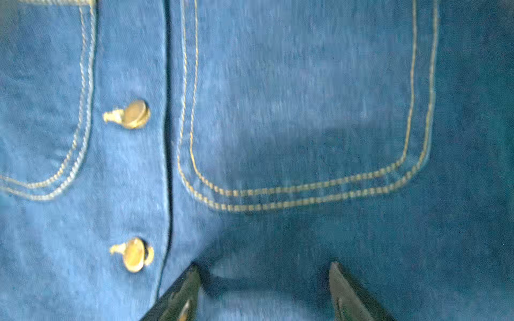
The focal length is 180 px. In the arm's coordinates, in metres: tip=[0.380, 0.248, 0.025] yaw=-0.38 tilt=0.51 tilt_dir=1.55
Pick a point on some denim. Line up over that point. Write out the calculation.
Denim: at (275, 87)
Going straight down, the gripper lands at: (258, 269)
Error right in the picture ≈ 0.010 m
Error up in the picture ≈ 0.088 m
Picture right, in the arm's axes = (cos(yaw), sin(yaw)) = (cos(-0.38), sin(-0.38)) = (0.929, -0.371)
Picture up, in the arm's axes = (-sin(yaw), cos(yaw)) = (0.371, 0.929)
Move = error right × picture right + error up × picture up = 0.010 × (0.929, -0.371) + 0.088 × (0.371, 0.929) = (0.042, 0.078) m
Goal = tip + move = (0.380, 0.248) + (0.042, 0.078) = (0.422, 0.326) m
Distance to move = √(0.042² + 0.078²) = 0.089 m
Already lined up (within 0.02 m)? 0.089 ≥ 0.02, so no
